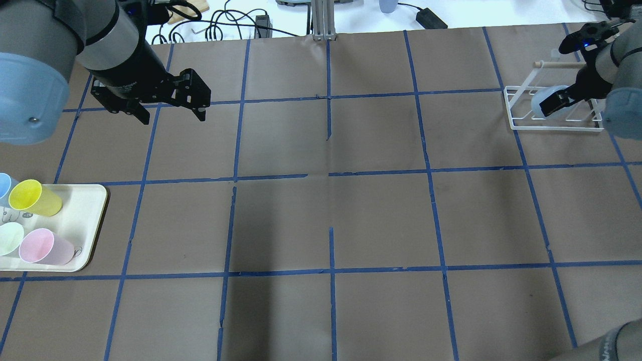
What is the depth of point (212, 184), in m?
0.896
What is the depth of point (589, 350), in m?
0.329
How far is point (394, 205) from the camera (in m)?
0.841
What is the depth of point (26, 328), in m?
0.770
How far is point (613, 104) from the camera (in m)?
0.492
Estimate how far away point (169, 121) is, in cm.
98.4
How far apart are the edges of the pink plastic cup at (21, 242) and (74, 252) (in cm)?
10.2
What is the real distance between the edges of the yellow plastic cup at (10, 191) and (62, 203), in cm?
10.4
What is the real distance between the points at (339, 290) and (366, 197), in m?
0.230
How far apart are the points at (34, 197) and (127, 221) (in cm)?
22.4
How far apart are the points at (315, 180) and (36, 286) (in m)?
0.688
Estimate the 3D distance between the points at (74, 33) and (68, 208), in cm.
74.5
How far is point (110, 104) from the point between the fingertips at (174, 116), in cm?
9.1
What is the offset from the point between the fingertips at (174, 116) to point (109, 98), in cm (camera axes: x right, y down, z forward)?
-6.1, -1.2, -7.1
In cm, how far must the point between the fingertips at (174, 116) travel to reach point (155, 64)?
13.8
